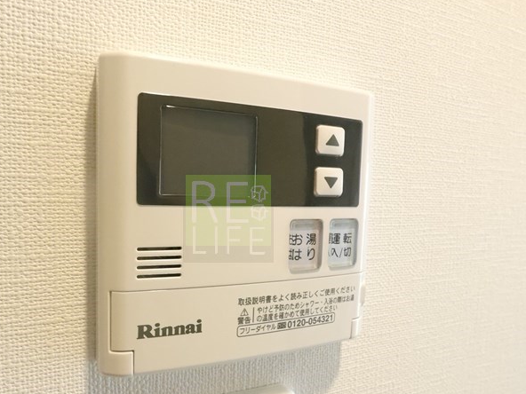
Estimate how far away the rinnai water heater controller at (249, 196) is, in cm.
16.2
